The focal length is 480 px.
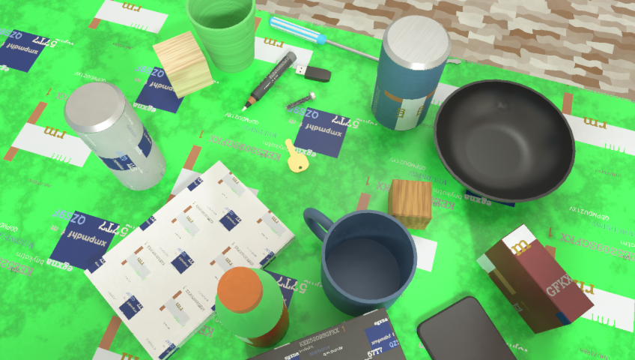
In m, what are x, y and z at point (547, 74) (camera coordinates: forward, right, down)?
(1.731, 0.826, -0.378)

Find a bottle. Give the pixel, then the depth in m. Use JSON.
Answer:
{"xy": [251, 307], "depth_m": 0.327}

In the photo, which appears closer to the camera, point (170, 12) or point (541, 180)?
point (541, 180)

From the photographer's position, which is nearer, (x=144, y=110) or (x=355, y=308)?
(x=355, y=308)

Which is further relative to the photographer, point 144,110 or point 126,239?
point 144,110

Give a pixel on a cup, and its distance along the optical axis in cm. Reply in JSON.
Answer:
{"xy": [228, 42], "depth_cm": 52.9}

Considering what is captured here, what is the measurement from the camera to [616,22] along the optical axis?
1.830m

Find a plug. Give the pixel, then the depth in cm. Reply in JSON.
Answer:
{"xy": [314, 73], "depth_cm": 58.2}

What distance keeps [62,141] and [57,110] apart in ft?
0.145

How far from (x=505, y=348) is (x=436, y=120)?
23.7 cm

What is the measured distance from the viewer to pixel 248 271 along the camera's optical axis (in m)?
0.333

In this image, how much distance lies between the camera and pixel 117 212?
1.698 ft

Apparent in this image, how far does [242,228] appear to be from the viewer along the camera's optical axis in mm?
495

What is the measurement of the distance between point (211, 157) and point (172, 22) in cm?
20.8

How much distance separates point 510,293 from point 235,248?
0.897ft

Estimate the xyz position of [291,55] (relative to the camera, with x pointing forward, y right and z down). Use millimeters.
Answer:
(587, -32, -152)

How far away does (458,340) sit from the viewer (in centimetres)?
45.5

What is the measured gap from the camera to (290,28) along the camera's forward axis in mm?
606

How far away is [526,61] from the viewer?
1756 millimetres

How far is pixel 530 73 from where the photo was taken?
1.732m

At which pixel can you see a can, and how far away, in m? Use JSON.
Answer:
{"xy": [115, 134], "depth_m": 0.423}
